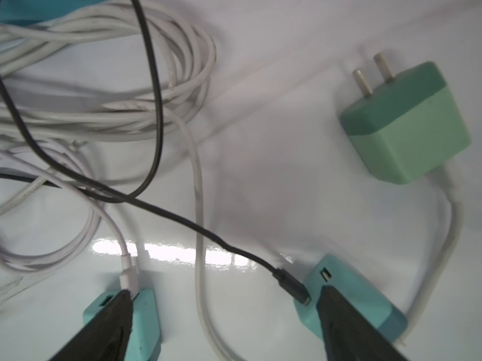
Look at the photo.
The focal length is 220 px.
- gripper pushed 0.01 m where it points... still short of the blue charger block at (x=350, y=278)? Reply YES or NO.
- YES.
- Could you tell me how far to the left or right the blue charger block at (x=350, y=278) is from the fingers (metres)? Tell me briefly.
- 0.08 m to the right to line up with the blue charger block at (x=350, y=278).
